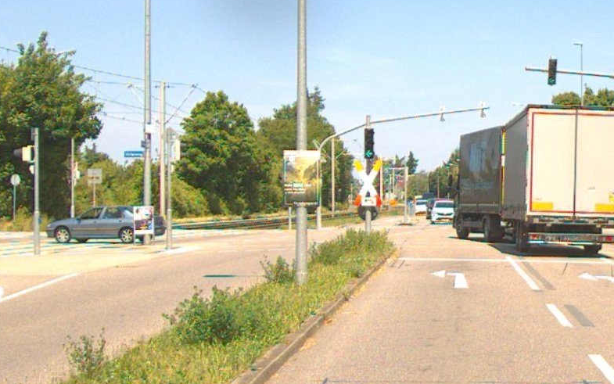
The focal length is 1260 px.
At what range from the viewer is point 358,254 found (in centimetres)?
2621

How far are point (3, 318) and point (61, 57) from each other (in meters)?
60.3

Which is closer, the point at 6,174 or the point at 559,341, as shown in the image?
the point at 559,341

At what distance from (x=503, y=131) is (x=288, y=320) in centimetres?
2729

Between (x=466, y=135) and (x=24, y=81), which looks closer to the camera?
(x=466, y=135)

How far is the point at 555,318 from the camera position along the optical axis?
16.2 m

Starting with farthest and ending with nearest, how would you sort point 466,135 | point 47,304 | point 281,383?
point 466,135 → point 47,304 → point 281,383

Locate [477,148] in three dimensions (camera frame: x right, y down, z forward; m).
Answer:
(6.06, -1.47, 44.74)

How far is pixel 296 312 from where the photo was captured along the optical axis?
15.1m

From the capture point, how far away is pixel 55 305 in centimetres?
1894

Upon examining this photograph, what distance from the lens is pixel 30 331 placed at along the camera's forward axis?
49.9 feet

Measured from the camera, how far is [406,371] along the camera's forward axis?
1113 cm

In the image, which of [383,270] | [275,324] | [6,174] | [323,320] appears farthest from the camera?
[6,174]

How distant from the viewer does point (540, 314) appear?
1663cm

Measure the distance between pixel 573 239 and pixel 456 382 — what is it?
73.1 feet

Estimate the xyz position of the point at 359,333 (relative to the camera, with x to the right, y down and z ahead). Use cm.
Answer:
(59, 153, 1439)

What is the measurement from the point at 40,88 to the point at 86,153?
6354 millimetres

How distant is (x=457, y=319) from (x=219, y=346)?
15.8ft

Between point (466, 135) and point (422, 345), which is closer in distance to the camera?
point (422, 345)

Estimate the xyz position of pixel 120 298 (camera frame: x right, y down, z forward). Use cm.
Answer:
(-278, 153, 1969)

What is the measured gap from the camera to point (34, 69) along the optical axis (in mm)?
74107

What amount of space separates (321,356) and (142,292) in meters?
9.10

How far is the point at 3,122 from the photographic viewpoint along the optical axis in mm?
71365
